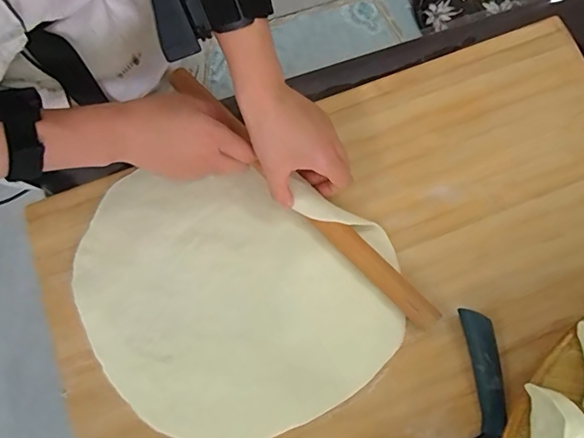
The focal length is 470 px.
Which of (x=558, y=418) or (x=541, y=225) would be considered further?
(x=541, y=225)

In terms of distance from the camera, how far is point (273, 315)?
0.485 m

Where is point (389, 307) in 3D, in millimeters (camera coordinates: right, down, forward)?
(101, 91, 489)

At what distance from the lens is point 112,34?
17.70 inches

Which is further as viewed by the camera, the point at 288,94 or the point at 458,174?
the point at 458,174

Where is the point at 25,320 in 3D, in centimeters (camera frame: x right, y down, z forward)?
(-84.0, 31.7, 154.1)

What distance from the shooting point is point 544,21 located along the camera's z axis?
553 millimetres

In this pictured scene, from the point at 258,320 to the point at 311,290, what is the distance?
6.1cm

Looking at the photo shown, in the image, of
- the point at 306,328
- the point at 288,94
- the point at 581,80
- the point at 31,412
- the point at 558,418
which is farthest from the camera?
the point at 31,412

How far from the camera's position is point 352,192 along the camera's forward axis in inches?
19.85

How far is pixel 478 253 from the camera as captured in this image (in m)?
0.496

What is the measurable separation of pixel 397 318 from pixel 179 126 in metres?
0.285

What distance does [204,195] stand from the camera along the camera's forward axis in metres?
0.519

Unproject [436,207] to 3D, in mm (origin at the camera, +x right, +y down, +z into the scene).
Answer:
(156, -12, 504)

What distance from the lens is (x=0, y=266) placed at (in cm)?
154.3

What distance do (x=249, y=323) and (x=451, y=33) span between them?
42.8 cm

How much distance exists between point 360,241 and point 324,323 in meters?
0.090

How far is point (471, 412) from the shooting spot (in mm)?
462

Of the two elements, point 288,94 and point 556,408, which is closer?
point 556,408

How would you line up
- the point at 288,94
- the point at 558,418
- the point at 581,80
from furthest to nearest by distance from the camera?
the point at 581,80 > the point at 288,94 > the point at 558,418

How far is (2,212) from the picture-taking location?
5.139ft

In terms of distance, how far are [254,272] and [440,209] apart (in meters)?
0.209

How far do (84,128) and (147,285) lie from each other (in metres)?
0.190
